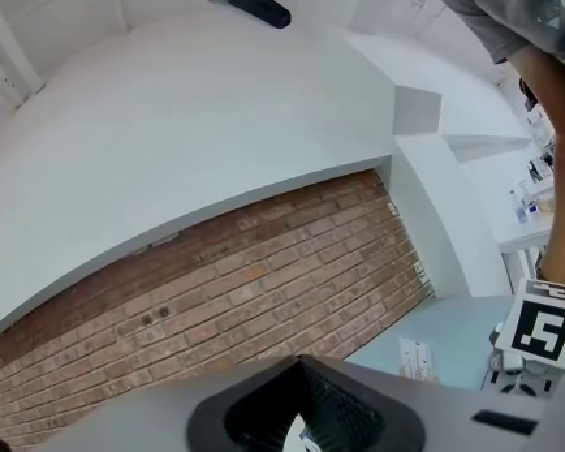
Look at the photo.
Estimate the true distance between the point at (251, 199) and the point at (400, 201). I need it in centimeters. They're about 66.7 centimeters apart.
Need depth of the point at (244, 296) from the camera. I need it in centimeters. That's 62.9 centimeters.
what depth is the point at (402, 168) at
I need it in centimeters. Depth: 76.3 centimeters.
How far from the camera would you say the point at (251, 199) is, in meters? It's roughly 0.676 meters from the lens.
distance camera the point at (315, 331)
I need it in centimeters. 62.0 centimeters.
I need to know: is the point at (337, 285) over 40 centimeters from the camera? yes
